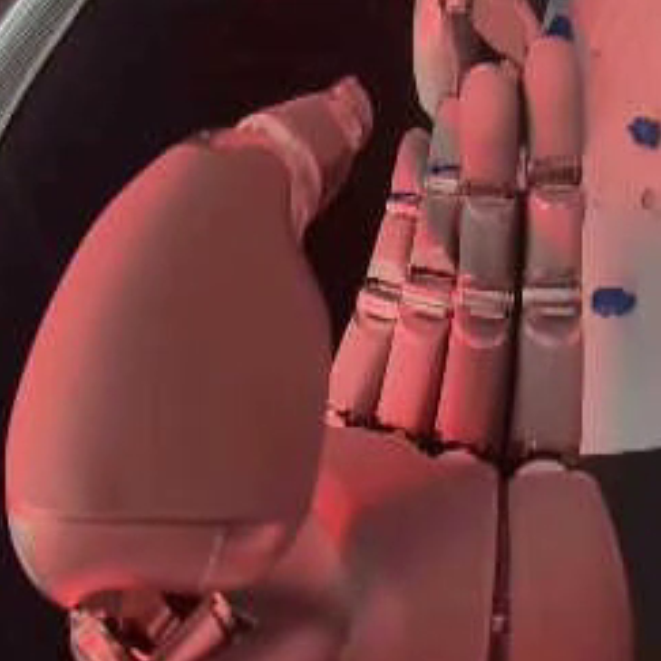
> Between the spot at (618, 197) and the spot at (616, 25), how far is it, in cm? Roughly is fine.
10 cm
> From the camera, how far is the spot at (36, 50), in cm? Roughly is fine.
103 cm
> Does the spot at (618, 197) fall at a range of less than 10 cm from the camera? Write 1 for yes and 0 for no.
0
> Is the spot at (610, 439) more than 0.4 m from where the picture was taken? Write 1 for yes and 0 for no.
0
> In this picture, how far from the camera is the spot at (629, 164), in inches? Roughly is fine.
8 in
